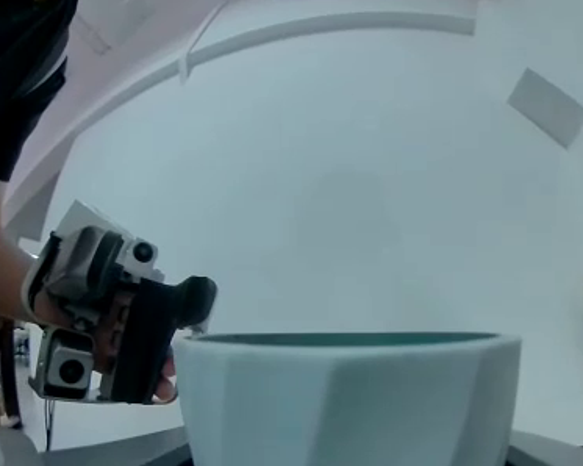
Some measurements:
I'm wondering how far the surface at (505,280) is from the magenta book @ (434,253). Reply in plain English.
I can't find the magenta book in this picture.
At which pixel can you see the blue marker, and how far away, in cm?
I can't answer that: there isn't a blue marker in the photo.
What distance separates the cup @ (354,457) from the camera? Reply in plain English.
From where the picture was taken, the cup @ (354,457) is about 3.4 cm away.
Can you tell if the surface at (221,235) is more than 100 cm away from the camera?
no
Say the depth of the surface at (318,194). Reply in plain English.
The camera is separated from the surface at (318,194) by 57.9 cm.
